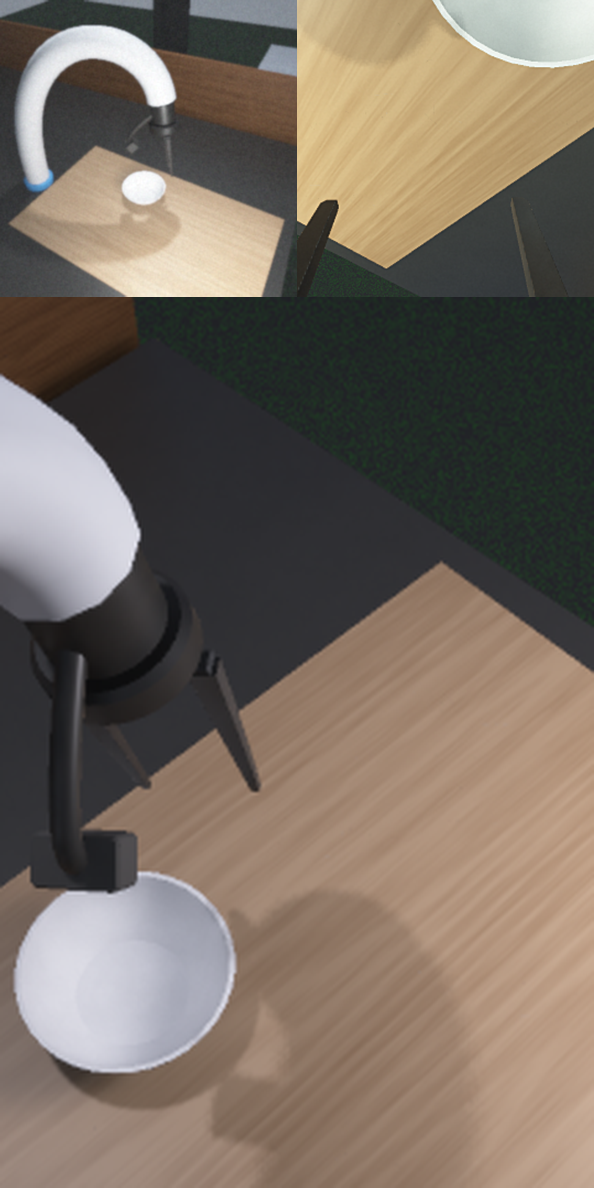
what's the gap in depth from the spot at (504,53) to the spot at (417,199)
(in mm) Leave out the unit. 160
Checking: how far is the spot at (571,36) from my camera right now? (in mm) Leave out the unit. 176
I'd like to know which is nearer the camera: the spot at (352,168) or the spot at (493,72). spot at (493,72)
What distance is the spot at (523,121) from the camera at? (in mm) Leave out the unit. 248
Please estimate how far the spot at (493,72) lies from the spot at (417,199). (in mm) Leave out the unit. 163
